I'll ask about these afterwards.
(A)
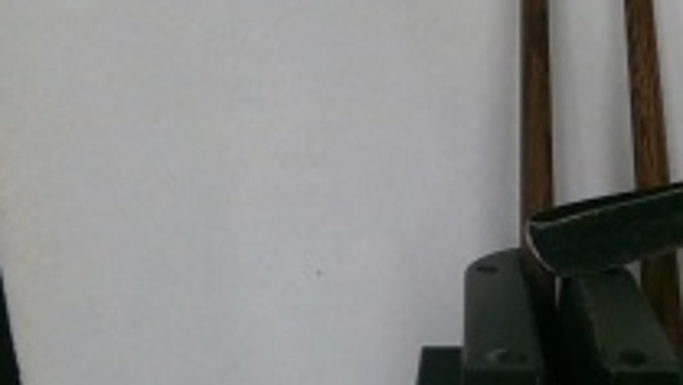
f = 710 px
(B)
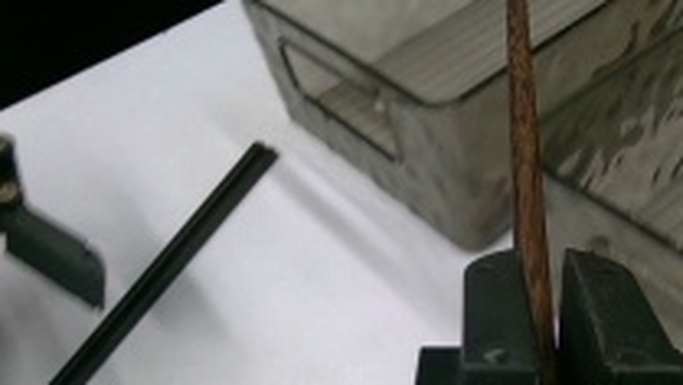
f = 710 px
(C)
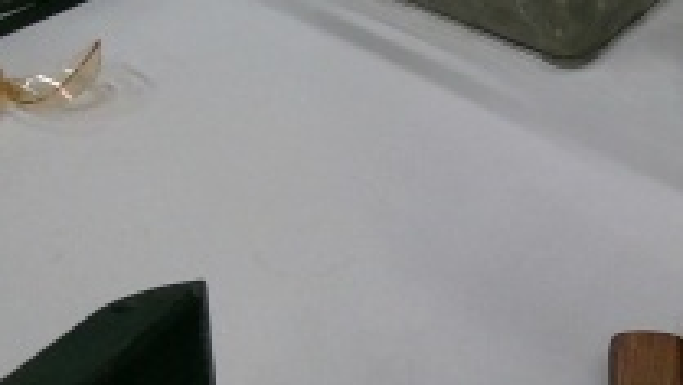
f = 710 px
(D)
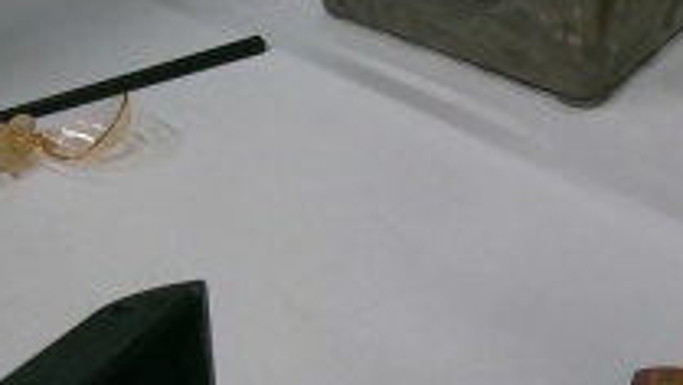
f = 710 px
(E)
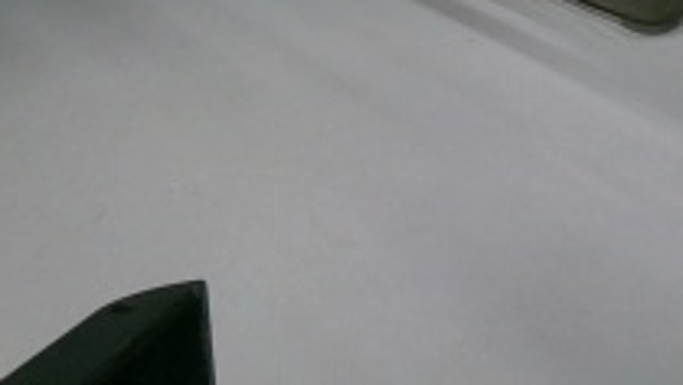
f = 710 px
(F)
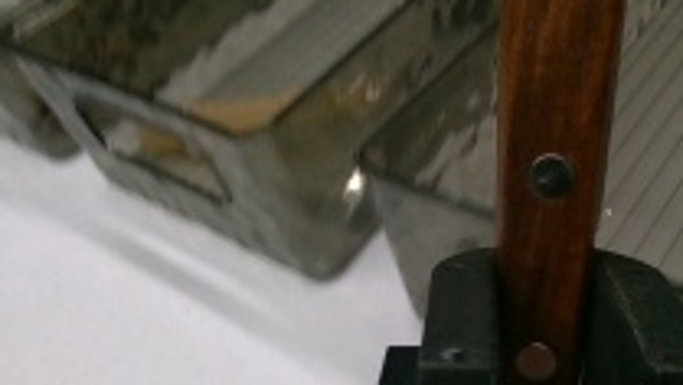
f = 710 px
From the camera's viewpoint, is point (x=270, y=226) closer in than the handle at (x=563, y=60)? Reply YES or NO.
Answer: NO.
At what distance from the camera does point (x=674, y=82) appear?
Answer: About 30.2 cm from the camera.
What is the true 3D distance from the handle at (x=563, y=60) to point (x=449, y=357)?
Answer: Around 3.6 cm.
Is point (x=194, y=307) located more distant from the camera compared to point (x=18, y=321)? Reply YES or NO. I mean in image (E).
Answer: NO.
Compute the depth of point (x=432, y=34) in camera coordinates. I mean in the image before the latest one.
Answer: 23.3 cm.
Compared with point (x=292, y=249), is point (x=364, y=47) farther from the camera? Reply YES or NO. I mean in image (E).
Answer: YES.
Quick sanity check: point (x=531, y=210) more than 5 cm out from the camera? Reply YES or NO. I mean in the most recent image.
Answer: YES.
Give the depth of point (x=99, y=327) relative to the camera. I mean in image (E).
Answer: Point (x=99, y=327) sits about 7.5 cm away.
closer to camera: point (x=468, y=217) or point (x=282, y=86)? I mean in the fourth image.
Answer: Should be point (x=468, y=217).
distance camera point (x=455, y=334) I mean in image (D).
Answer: Roughly 17.9 cm.
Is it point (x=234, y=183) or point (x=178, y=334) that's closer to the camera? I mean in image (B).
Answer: Point (x=178, y=334) is closest.
